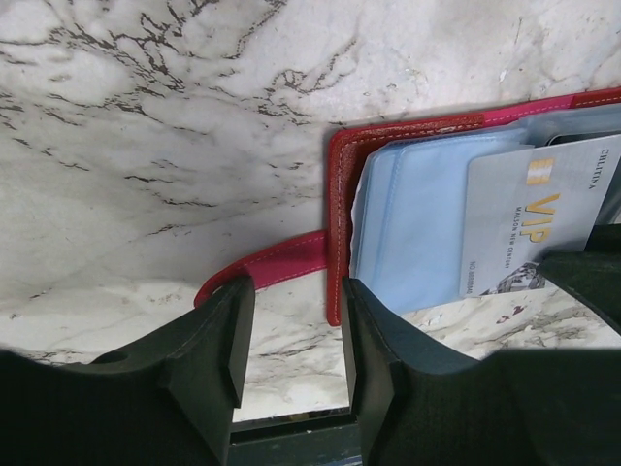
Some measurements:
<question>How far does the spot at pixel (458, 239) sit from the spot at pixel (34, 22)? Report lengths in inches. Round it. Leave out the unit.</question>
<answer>6</answer>
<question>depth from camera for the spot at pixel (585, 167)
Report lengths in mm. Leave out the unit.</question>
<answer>148</answer>
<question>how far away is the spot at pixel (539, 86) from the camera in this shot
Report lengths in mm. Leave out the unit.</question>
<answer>141</answer>
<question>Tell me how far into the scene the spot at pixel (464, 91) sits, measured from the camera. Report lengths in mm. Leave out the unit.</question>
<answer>133</answer>
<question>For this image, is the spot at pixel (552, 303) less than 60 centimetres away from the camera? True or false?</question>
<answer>true</answer>
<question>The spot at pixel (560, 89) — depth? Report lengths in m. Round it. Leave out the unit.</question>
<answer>0.14</answer>
